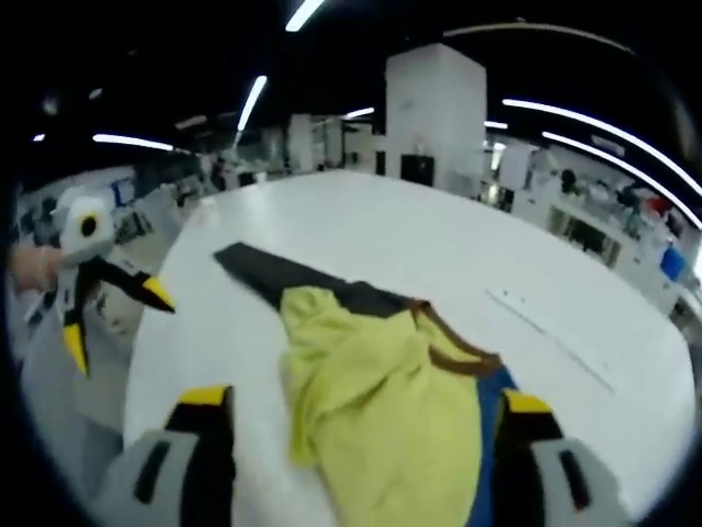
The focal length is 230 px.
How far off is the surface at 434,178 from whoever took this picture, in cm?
From the viewpoint of this photo, the surface at 434,178 is 235.7 centimetres away.

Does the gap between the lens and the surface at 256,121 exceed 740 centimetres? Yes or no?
No

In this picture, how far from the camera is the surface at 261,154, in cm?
The surface at 261,154 is at a depth of 441.0 centimetres.

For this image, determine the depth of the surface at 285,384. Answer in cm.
From the lens, the surface at 285,384 is about 21.3 centimetres away.

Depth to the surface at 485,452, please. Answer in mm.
The range from the camera to the surface at 485,452 is 140 millimetres.

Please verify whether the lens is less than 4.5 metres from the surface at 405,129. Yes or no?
Yes

